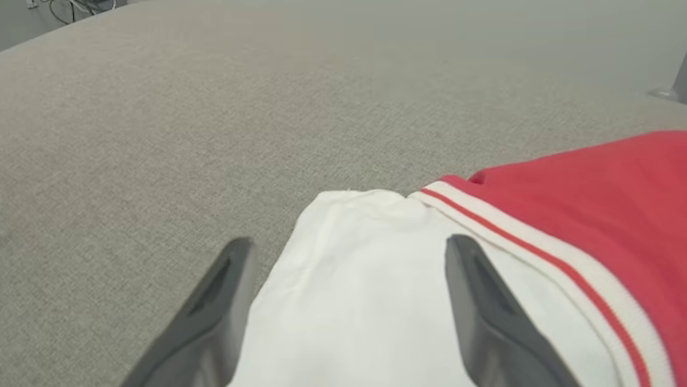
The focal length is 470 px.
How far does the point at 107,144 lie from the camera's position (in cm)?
31.0

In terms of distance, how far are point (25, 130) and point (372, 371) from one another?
0.329m

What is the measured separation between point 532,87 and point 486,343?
0.311 meters

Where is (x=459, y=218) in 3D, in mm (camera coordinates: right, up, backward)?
(44, -9, -178)

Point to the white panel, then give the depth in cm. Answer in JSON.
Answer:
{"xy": [362, 340], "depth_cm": 13.6}

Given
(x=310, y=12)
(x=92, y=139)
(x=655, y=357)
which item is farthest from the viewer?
(x=310, y=12)

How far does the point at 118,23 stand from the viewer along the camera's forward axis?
52.2 cm

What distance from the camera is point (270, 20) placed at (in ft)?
1.618

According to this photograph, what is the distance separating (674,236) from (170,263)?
20.6 cm

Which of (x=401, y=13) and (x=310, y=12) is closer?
(x=401, y=13)

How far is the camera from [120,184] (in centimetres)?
27.6

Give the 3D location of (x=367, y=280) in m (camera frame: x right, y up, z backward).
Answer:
(0.008, -0.027, -0.152)

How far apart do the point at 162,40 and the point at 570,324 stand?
444 mm

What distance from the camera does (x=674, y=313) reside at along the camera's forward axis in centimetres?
13.0

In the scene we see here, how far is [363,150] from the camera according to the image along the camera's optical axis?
0.284 meters

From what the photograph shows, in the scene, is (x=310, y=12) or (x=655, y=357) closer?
(x=655, y=357)

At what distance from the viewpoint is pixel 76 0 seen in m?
1.356

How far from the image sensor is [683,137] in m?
0.177
